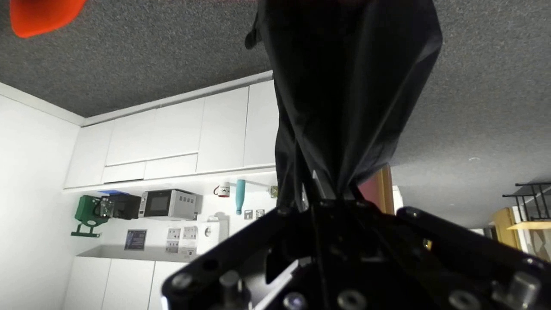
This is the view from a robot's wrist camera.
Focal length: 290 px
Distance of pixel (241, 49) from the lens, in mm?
about 2198 millimeters

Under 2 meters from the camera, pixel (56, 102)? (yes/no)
no

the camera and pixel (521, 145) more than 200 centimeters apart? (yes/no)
yes

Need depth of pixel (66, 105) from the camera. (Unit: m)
about 3.168 meters

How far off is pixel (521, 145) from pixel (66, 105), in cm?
about 548.9 centimeters

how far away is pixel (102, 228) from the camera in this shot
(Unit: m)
about 3.510 meters

